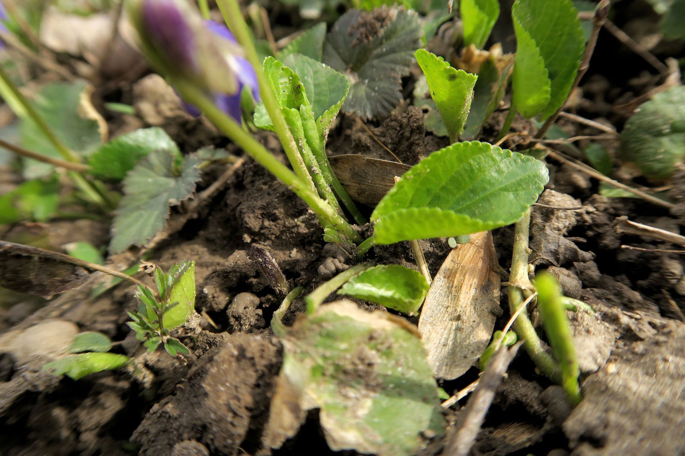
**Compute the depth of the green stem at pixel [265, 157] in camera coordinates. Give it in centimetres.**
8.0 cm

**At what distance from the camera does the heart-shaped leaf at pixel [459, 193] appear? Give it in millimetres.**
91 mm

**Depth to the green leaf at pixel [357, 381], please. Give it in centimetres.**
8.0 cm

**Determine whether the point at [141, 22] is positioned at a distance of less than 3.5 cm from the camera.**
Nope

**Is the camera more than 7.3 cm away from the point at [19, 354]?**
Yep

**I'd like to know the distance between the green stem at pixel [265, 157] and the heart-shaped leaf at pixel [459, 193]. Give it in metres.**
0.036 m

